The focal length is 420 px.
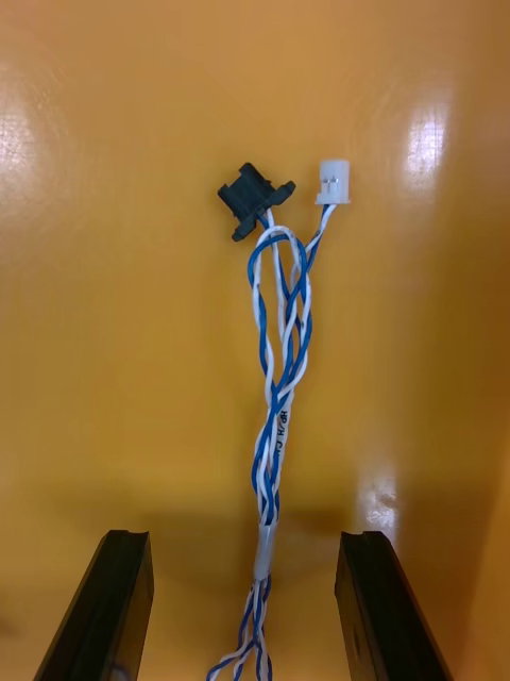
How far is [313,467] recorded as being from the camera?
0.104 m

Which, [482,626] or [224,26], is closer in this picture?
[224,26]

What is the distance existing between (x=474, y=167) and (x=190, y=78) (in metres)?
0.059

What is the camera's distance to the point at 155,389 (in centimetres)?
9.7

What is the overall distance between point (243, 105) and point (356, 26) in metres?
0.025

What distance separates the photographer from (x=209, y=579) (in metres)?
0.114

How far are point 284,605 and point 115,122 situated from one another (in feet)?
0.421

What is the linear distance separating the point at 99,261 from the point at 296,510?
7.7 centimetres

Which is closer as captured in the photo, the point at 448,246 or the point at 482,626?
the point at 448,246

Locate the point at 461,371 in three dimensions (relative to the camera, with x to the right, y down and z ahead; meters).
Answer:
(0.051, 0.007, 0.098)

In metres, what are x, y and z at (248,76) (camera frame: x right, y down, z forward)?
(0.000, -0.050, 0.079)

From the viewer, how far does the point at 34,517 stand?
4.19 inches

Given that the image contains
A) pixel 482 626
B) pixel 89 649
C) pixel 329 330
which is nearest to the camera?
pixel 89 649

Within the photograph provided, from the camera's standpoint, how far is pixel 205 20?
7.6 centimetres

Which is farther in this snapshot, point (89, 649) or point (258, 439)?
point (258, 439)

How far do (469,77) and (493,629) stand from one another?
14.4cm

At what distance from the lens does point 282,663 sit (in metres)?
0.124

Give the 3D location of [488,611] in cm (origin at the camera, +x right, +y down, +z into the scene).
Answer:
(7.0, 7.8, 12.0)

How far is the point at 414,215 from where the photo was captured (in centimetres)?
8.7

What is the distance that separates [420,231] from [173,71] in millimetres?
59

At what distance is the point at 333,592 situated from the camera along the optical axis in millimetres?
117

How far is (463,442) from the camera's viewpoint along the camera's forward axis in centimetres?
10.4

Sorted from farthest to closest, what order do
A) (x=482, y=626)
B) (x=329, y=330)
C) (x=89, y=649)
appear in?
(x=482, y=626) → (x=329, y=330) → (x=89, y=649)
